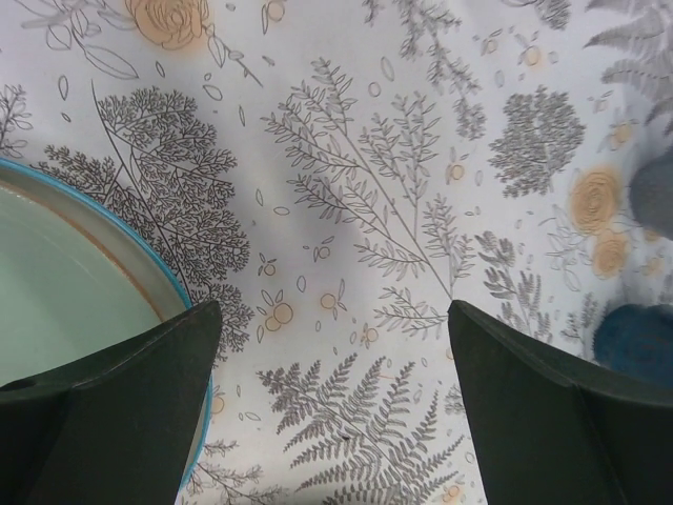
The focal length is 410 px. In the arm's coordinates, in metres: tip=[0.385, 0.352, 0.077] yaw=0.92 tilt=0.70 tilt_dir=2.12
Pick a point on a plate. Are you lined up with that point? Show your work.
Plate: pixel (74, 262)
Spot straight below the gripper: (298, 268)
Error right in the image ≈ -0.094 m
Error up in the image ≈ 0.014 m
Image right, in the arm's axes = (cos(yaw), sin(yaw)) = (cos(0.92), sin(0.92)) = (0.606, 0.796)
Image up, in the arm's axes = (-sin(yaw), cos(yaw)) = (-0.796, 0.606)
Move = error right * image right + error up * image up = -0.094 * (0.606, 0.796) + 0.014 * (-0.796, 0.606) = (-0.068, -0.066) m
Goal = tip + move = (0.385, 0.352) + (-0.068, -0.066) = (0.317, 0.286) m
Length of the move = sqrt((-0.068)^2 + (-0.066)^2) = 0.095 m
Lined up (within 0.02 m)? 0.095 >= 0.02, so no
